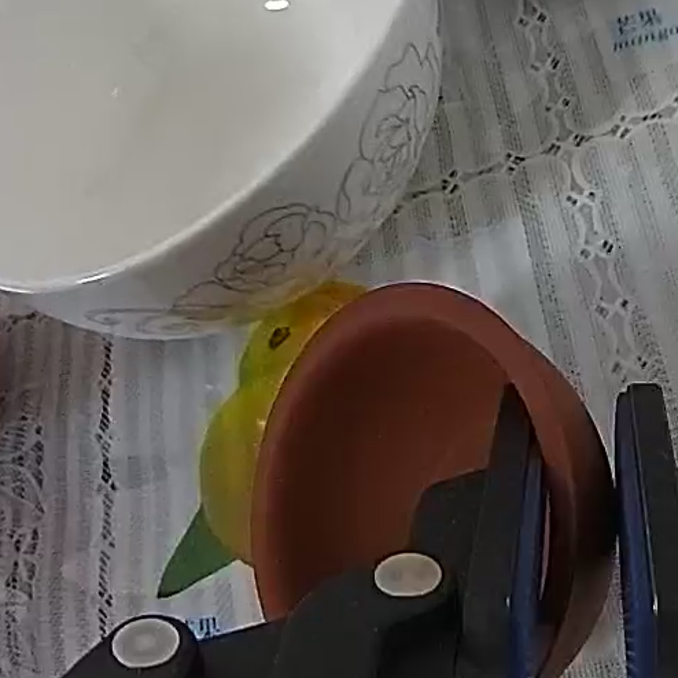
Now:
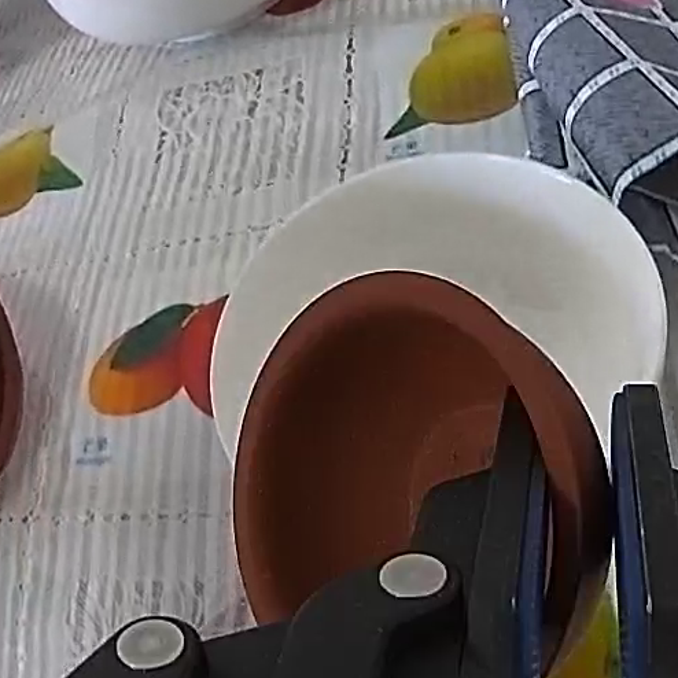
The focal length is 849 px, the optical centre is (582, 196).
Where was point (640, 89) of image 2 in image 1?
out of view
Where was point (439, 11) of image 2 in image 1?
out of view
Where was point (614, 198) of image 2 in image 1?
out of view
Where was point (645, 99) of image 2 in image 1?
out of view
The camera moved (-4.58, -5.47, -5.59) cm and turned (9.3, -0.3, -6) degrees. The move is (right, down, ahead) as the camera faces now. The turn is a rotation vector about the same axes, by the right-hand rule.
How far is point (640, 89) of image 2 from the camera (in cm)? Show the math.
Match in image 1: out of view, so can't triangulate
Depth ~ 25.6 cm
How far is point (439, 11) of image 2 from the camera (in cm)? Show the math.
Match in image 1: out of view, so can't triangulate
Depth ~ 40.8 cm
